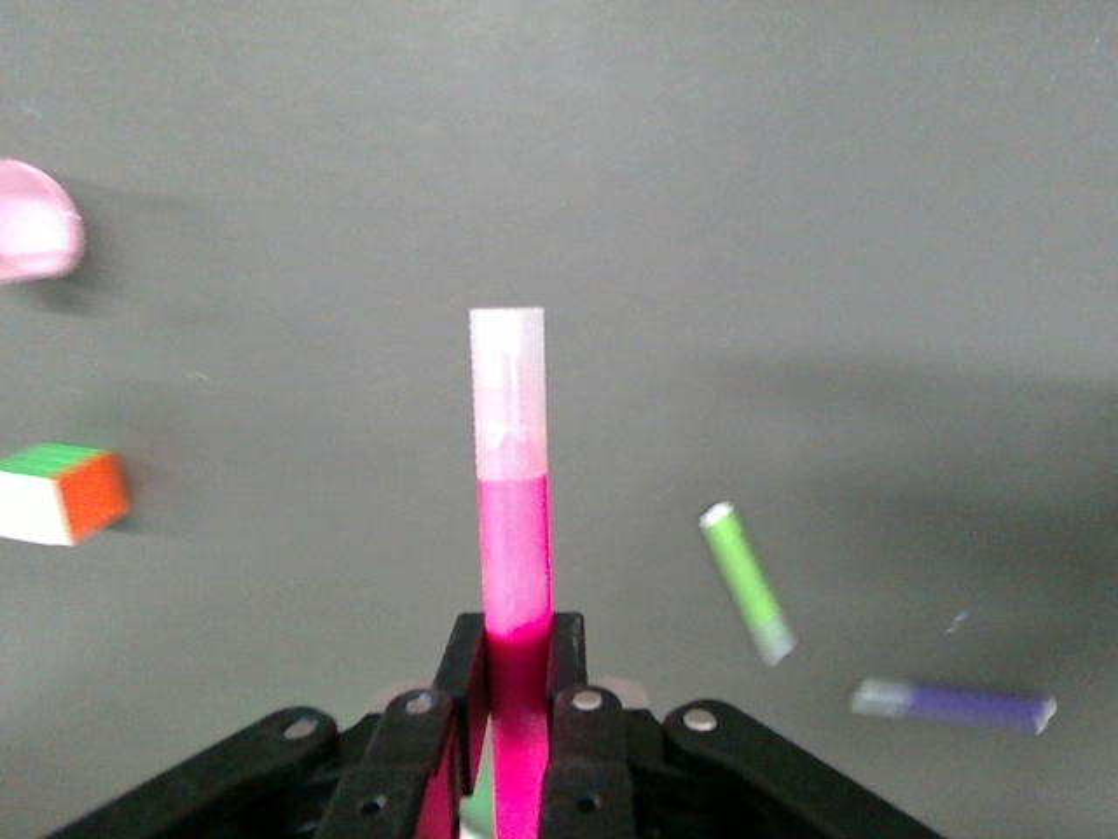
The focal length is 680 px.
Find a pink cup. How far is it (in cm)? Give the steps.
Position in the image: (32, 219)
Endpoints: (42, 172), (42, 278)
Apparent size = 278 − 172 = 106 px
Real size ≈ 7.6 cm
Distance = focal length × real size ÷ apparent size = 680 × 7.6 ÷ 106 = 48.8 cm
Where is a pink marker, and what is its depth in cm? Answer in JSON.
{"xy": [512, 525], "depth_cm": 13.8}
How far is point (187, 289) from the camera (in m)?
0.50
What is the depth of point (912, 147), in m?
0.39
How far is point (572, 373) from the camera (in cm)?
47.2
